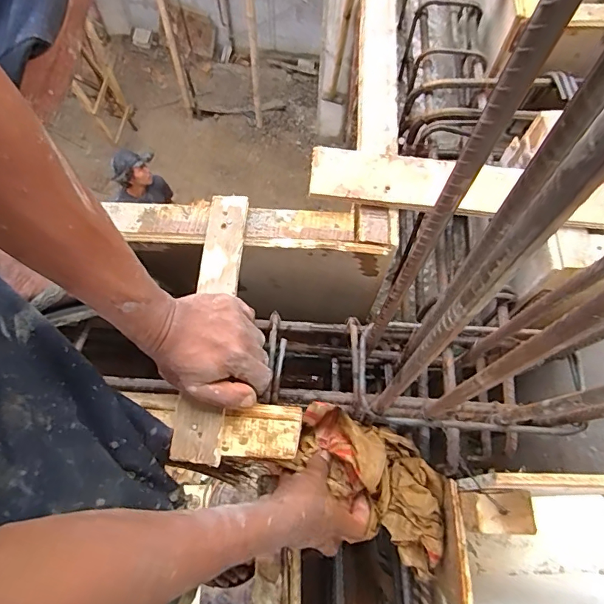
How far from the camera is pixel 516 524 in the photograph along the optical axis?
44.2cm

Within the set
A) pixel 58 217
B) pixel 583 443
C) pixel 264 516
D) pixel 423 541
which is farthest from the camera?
pixel 583 443

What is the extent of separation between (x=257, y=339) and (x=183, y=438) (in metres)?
0.12

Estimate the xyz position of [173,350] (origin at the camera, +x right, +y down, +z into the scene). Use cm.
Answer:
(-11.5, 4.3, 39.9)

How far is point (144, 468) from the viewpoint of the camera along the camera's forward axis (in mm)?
401

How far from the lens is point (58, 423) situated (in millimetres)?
377

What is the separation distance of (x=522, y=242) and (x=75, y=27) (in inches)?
20.44

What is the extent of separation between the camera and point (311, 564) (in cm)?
69.7

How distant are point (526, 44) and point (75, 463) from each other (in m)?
0.41

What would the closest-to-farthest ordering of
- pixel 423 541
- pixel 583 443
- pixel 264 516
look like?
pixel 264 516 < pixel 423 541 < pixel 583 443

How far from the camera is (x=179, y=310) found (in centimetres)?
42.1

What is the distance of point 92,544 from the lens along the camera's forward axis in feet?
0.96

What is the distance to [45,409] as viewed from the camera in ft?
1.23

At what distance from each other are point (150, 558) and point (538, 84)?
2.601 ft

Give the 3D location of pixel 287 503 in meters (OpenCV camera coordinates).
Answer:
(-0.014, 0.187, 0.413)

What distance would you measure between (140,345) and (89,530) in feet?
0.49

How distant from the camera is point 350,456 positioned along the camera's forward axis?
1.616 ft

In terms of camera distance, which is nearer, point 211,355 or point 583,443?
point 211,355

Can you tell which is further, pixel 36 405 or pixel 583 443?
pixel 583 443

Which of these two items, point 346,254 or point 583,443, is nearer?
point 346,254

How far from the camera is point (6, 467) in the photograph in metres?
0.35

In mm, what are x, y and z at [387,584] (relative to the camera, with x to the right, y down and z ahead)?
(121, 398, 629)

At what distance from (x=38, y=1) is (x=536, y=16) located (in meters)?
0.43
